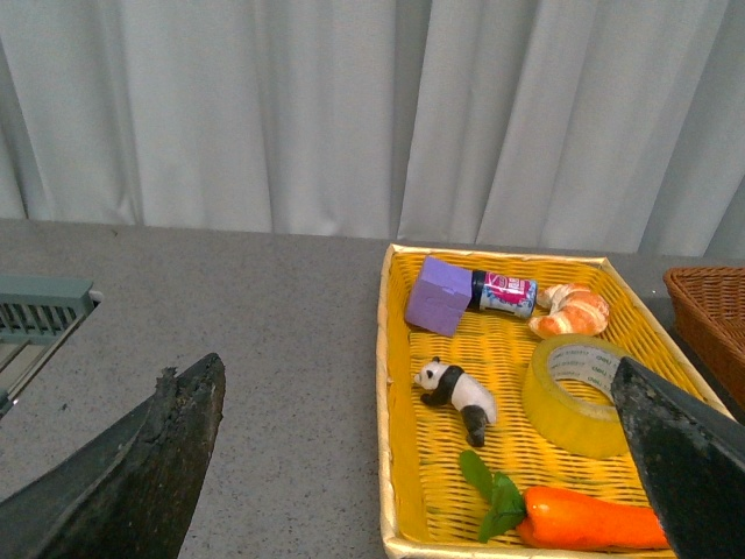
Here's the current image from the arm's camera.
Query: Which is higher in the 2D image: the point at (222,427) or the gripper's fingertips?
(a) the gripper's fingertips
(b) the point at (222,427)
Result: a
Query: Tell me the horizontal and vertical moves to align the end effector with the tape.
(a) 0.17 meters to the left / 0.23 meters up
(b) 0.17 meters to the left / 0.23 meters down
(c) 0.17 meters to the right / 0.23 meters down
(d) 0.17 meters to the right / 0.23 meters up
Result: c
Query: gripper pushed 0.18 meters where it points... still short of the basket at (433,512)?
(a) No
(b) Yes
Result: a
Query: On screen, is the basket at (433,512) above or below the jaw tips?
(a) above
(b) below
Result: b
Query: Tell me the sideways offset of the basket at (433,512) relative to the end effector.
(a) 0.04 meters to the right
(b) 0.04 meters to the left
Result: a
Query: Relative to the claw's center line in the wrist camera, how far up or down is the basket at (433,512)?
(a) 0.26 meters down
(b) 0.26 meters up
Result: a
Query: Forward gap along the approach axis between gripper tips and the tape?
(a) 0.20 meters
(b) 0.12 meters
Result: a
